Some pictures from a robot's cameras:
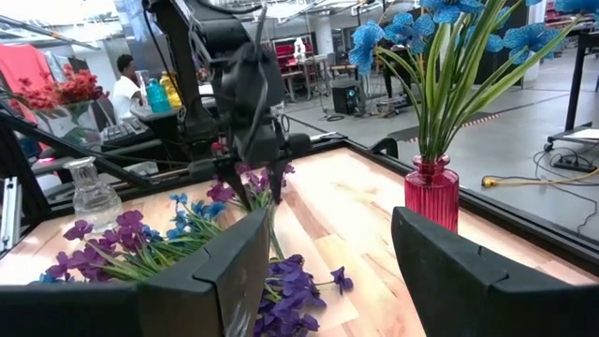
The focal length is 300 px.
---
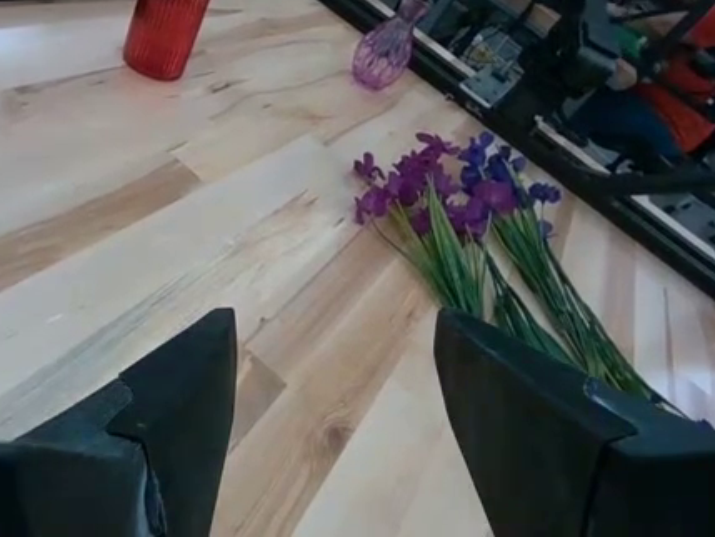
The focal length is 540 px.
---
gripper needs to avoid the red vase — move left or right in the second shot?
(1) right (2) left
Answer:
1
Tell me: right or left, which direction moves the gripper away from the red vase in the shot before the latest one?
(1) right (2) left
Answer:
2
